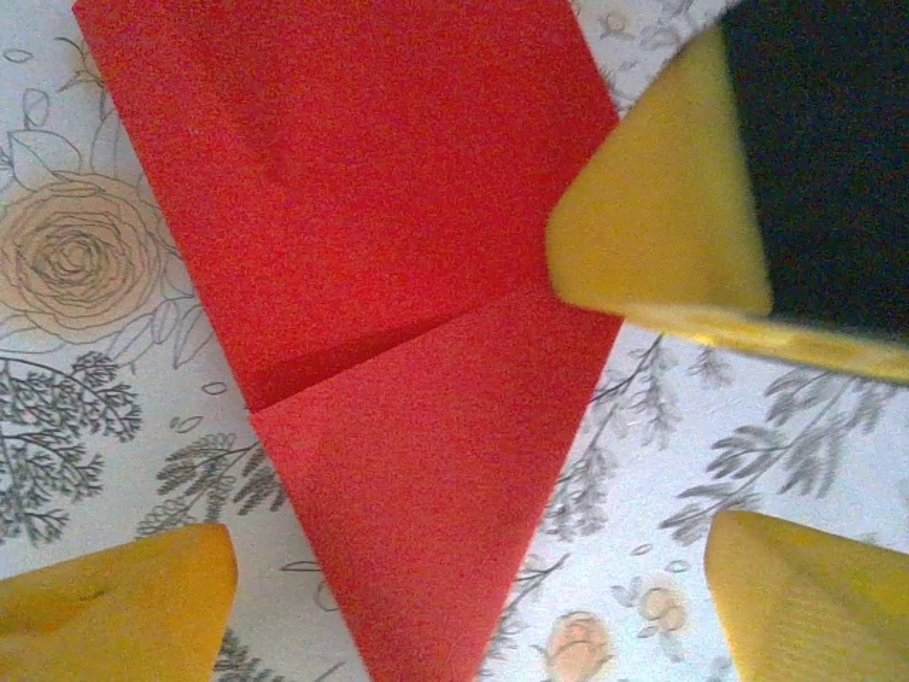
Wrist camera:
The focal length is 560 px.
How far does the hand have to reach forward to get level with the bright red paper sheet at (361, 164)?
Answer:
Around 69 mm.
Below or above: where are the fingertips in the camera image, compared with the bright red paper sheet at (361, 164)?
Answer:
Below.
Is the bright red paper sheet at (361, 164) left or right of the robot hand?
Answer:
Left.
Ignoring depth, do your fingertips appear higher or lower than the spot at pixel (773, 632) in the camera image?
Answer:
Higher.
